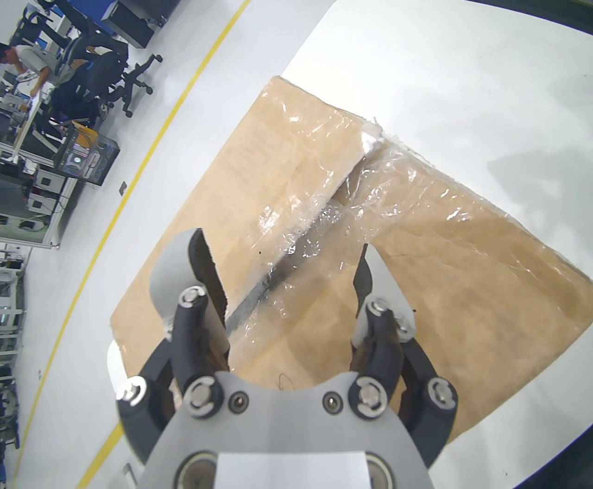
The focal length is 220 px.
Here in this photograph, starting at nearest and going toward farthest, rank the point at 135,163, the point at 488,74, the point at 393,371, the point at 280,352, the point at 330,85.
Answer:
the point at 393,371
the point at 280,352
the point at 488,74
the point at 330,85
the point at 135,163

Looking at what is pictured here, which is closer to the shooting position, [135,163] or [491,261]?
[491,261]

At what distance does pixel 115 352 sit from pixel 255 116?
2.185ft

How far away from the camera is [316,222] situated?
13.7cm

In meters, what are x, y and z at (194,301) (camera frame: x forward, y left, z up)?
(0.086, 0.037, -0.022)

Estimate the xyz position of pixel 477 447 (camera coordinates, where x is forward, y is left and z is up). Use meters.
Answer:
(0.193, -0.187, -0.199)

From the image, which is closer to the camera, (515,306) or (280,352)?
(515,306)

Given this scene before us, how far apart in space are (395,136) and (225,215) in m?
0.248

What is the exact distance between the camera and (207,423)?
5.3 centimetres

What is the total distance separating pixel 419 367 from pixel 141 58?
3614mm

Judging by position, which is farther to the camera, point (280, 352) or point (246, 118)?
point (246, 118)

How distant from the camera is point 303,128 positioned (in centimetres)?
15.1

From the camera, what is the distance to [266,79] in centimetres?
130.2

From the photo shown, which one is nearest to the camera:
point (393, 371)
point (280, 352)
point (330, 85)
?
point (393, 371)

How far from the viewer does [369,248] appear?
11.7 centimetres

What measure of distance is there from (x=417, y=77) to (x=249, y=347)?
376mm

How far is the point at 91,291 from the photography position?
197.4cm

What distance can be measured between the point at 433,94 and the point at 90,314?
2726mm

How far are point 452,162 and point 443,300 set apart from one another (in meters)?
0.223

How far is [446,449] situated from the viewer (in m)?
0.206

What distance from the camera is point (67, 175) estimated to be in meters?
2.029

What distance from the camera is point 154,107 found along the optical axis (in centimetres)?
192.8

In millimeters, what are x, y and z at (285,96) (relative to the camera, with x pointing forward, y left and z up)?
(167, 3, 116)
